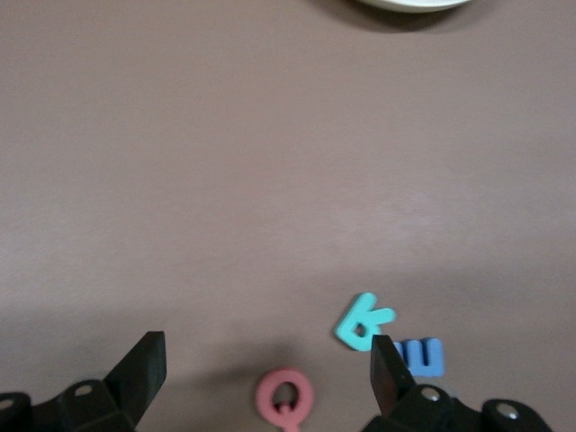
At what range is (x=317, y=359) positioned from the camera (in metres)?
0.219

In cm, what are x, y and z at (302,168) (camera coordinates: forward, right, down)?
(23.7, 0.8, -3.5)

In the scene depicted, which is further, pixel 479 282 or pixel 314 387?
pixel 479 282

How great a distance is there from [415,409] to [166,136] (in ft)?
0.668

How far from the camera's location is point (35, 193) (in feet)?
0.684

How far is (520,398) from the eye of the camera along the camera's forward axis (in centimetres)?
23.6

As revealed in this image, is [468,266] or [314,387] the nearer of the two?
[314,387]

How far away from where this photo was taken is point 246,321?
21.6cm

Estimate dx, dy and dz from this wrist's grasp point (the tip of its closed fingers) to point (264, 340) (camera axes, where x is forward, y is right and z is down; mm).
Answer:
(52, -6, 13)

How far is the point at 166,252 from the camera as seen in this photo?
0.704ft

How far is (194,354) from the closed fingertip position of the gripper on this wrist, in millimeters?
67

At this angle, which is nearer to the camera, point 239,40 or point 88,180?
point 88,180

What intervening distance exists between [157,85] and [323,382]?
220mm

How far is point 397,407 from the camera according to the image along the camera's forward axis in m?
0.098

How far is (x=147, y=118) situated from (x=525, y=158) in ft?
0.910

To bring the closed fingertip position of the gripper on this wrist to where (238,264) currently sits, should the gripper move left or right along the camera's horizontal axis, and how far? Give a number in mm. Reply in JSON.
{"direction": "left", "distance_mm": 23}

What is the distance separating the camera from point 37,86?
218 mm

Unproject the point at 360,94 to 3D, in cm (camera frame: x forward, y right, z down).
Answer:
(25.2, 5.0, -9.1)

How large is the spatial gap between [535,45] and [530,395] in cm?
27.0

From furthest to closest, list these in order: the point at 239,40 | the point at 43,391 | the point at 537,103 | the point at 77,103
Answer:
1. the point at 537,103
2. the point at 239,40
3. the point at 77,103
4. the point at 43,391

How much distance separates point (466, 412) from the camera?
0.103 metres

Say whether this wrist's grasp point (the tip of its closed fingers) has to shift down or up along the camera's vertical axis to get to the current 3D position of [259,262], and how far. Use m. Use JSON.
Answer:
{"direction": "up", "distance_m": 0.035}

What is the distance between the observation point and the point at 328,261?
0.230 metres

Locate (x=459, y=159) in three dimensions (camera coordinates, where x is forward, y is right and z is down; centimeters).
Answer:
(25.7, 12.5, -4.5)

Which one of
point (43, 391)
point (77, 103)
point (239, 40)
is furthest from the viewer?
point (239, 40)

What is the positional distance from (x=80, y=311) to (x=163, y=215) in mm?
73

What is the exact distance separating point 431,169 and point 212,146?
155 mm
